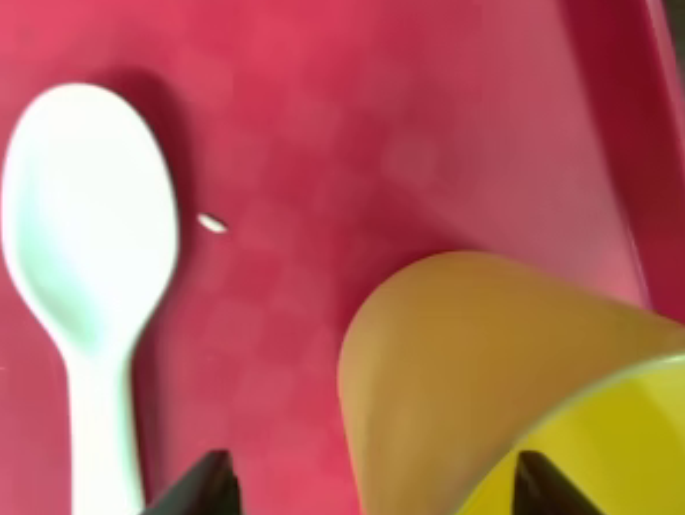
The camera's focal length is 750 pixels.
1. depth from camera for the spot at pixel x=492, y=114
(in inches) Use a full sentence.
The range from the camera to the spot at pixel x=492, y=114 is 6.7 inches.
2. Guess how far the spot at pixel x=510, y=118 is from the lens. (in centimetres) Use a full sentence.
The range from the camera to the spot at pixel x=510, y=118 is 17.2 centimetres.
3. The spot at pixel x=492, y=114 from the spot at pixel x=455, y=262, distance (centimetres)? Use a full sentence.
The vector from the spot at pixel x=492, y=114 to the spot at pixel x=455, y=262 has a length of 3.5 centimetres.
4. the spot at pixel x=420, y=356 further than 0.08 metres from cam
Yep.
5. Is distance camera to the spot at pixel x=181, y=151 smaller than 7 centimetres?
Nope.
